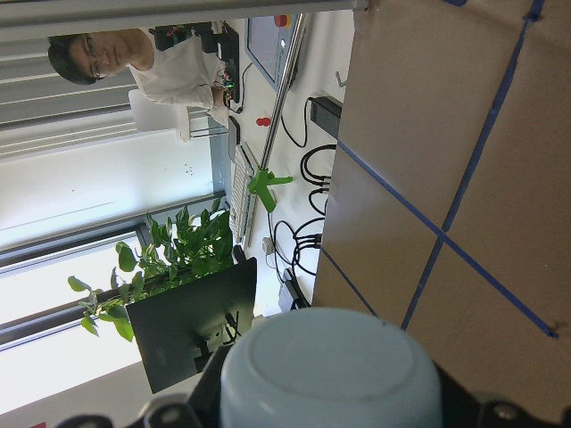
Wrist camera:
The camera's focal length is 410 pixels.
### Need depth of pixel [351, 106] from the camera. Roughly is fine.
Estimated at 24 inches.

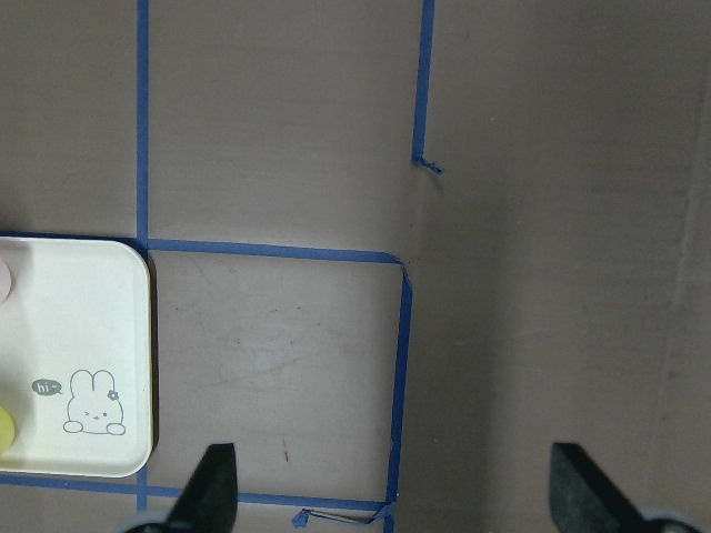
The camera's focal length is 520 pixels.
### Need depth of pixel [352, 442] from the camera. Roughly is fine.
Estimated at 19 inches.

